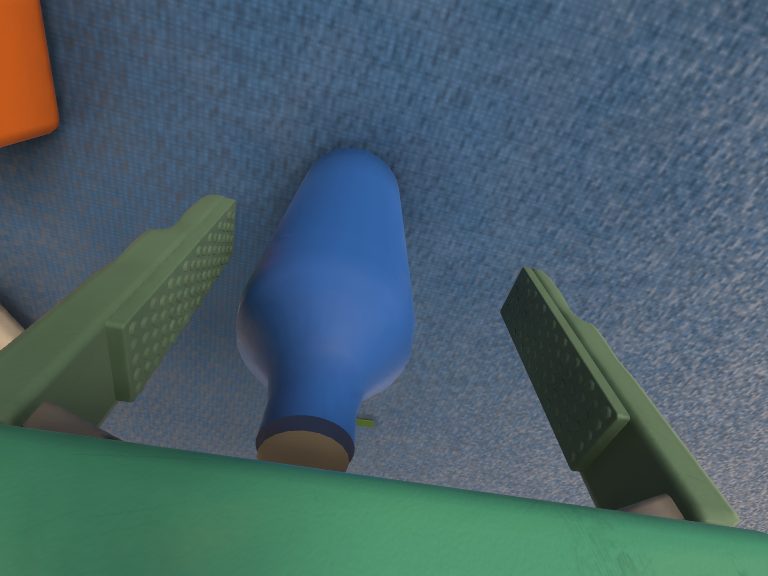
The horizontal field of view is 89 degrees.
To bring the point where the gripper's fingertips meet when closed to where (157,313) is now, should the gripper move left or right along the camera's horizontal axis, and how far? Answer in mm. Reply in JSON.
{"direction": "left", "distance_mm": 49}

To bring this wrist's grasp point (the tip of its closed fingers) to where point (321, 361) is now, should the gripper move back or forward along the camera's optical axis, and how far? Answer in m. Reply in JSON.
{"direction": "back", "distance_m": 0.051}

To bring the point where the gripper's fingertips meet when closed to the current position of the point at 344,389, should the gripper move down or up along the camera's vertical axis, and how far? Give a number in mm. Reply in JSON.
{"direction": "down", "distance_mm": 34}

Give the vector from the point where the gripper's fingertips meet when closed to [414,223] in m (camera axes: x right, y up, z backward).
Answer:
(0.020, 0.029, -0.091)

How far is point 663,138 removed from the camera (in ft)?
0.694

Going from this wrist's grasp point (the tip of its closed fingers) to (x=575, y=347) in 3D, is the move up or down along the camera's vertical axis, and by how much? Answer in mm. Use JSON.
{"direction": "down", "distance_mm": 26}

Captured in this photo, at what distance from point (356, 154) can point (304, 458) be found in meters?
0.157

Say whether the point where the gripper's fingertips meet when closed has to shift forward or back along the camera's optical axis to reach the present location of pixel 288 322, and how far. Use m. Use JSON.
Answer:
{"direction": "back", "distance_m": 0.045}

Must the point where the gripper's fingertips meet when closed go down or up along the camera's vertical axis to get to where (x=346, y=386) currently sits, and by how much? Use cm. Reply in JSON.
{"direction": "down", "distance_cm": 3.4}

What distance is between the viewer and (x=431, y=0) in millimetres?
179

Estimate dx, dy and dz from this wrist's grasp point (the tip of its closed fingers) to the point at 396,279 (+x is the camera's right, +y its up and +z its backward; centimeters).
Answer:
(0.5, -0.7, 2.9)

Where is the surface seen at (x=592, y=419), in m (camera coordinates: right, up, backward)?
(0.051, -0.032, -0.096)

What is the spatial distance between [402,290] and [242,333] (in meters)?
0.047

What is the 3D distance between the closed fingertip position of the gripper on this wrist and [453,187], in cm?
10.1

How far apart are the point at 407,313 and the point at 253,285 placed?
0.045 metres

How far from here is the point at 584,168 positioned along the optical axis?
0.721 ft

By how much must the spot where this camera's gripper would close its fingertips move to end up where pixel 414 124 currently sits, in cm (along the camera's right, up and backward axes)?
(1.8, 7.6, -6.1)

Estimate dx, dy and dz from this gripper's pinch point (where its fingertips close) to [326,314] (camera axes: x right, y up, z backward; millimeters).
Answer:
(-13, -17, 45)

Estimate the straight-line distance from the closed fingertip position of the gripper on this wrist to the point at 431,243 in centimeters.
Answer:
10.4

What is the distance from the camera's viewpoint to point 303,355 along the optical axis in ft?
0.315
